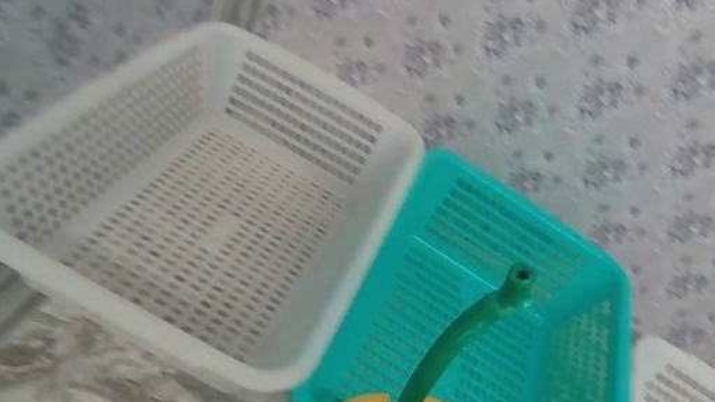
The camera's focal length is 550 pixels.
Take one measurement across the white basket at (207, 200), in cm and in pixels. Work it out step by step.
True size ≈ 26.4 cm
Edges: (52, 109), (360, 279)
Size in pixels = √((360 - 52)² + (279 - 109)²) = 352 px
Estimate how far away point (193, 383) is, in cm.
42.7
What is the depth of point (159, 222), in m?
0.502
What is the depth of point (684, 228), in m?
0.608
